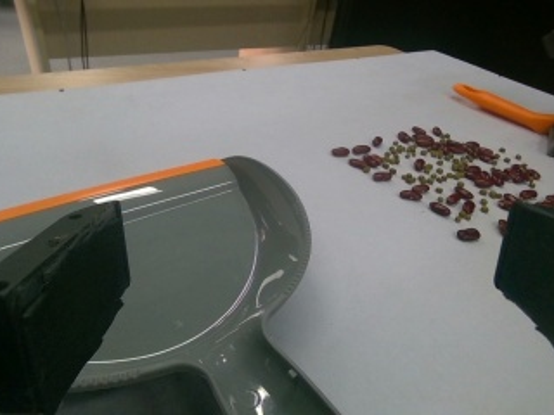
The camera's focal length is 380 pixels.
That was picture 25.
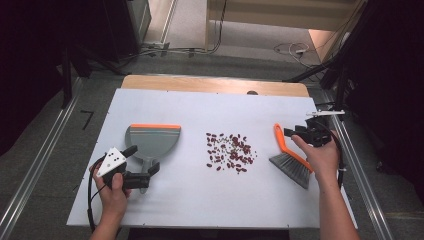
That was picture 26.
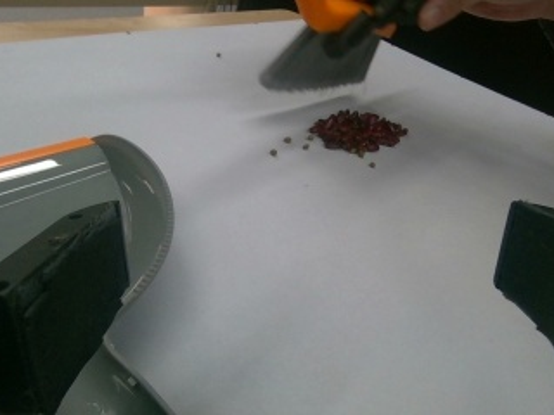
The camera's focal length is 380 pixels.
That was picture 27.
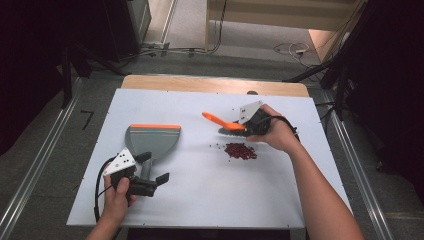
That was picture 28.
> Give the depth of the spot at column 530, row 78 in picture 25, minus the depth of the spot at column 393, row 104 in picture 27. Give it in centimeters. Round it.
40
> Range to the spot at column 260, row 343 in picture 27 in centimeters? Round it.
17
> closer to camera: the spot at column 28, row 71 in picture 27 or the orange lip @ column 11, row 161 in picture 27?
orange lip @ column 11, row 161 in picture 27
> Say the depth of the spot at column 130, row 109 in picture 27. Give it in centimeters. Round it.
29
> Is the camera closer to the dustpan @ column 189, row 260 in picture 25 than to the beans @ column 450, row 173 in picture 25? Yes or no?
Yes.
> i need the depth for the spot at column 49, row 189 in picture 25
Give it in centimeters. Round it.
22
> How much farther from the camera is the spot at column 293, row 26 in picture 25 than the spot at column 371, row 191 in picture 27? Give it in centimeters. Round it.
147
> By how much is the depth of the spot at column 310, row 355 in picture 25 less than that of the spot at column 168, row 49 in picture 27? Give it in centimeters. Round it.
23
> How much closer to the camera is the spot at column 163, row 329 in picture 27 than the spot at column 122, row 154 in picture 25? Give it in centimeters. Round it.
11
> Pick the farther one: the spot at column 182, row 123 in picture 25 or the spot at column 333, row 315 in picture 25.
spot at column 182, row 123 in picture 25
